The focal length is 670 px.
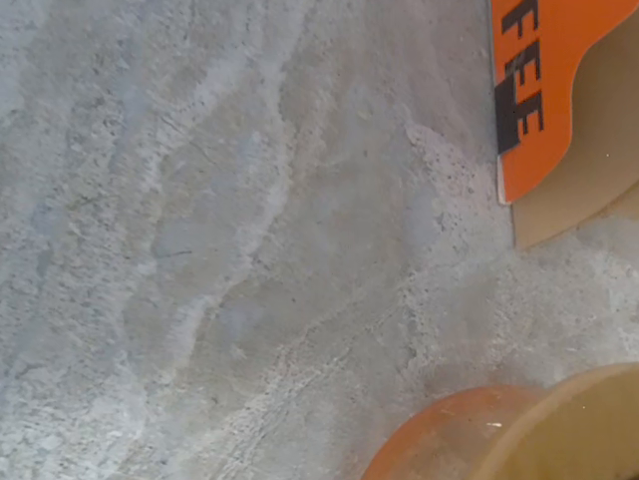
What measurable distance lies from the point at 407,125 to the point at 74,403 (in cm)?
12.7

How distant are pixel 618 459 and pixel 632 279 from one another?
0.438 ft

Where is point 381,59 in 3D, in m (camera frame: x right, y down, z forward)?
(0.022, -0.053, 0.234)

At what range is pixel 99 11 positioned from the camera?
0.223 m

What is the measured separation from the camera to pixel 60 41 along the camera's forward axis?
8.67 inches

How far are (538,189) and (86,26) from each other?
138mm

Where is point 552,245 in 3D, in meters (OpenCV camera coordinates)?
(0.083, 0.001, 0.233)

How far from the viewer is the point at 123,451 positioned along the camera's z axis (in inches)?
8.00

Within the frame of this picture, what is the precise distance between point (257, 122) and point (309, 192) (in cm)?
2.4

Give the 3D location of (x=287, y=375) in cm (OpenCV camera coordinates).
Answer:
(-0.9, 4.0, 21.3)

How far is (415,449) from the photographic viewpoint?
20.2 centimetres

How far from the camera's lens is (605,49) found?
0.689ft

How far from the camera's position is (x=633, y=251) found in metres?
0.238

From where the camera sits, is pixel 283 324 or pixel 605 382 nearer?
pixel 605 382

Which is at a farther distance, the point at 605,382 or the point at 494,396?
the point at 494,396

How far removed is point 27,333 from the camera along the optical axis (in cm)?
20.6

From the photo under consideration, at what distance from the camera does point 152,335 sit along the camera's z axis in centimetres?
21.0

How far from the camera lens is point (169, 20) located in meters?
0.225

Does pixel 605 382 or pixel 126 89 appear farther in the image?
pixel 126 89

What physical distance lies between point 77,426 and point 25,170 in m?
0.066

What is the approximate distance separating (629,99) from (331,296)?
4.33 inches
